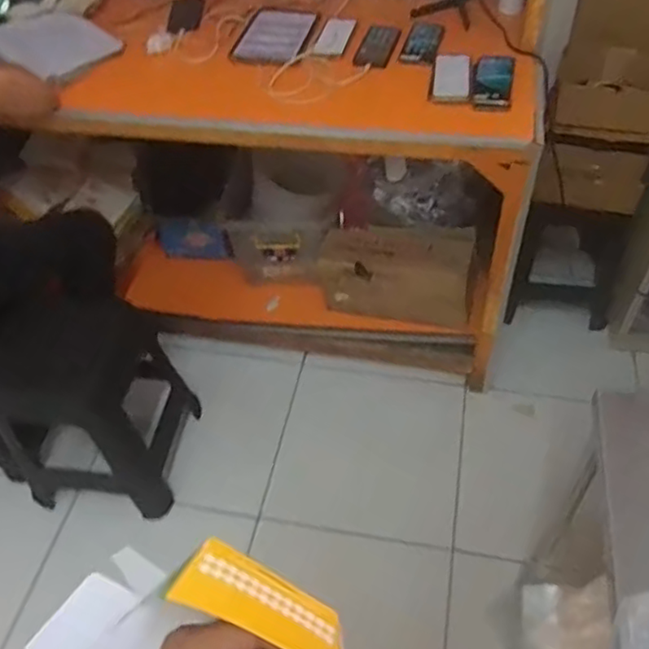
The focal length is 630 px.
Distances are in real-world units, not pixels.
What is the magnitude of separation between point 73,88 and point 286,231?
68.1 cm

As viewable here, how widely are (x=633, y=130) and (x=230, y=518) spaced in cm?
148.6

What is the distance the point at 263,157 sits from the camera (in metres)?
1.830

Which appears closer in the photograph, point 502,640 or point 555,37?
point 502,640

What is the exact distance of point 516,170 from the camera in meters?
1.258

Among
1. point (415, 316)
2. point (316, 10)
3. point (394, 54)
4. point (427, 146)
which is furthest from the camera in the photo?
point (415, 316)

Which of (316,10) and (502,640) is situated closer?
(502,640)

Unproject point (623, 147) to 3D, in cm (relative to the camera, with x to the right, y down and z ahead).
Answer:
(74.6, -44.1, 154.1)

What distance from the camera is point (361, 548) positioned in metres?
1.739

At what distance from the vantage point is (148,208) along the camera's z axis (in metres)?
1.938

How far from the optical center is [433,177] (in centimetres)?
158.0

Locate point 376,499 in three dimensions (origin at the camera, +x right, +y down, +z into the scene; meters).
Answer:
(0.149, 0.496, 1.792)

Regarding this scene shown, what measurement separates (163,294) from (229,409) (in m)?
0.424

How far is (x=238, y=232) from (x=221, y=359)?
38.8 cm

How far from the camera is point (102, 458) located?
1713 millimetres

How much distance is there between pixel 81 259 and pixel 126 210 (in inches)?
15.30

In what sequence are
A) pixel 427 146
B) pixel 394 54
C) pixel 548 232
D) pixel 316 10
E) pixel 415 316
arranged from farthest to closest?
pixel 548 232 → pixel 415 316 → pixel 316 10 → pixel 394 54 → pixel 427 146

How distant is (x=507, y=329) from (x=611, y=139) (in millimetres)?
762

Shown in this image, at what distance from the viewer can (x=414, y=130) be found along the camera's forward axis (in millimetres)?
1269

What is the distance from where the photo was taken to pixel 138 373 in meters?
1.662

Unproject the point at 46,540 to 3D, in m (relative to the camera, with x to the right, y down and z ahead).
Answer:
(-0.735, 0.572, 1.715)

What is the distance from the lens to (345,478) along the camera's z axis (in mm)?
1842

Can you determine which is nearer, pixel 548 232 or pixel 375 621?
pixel 375 621
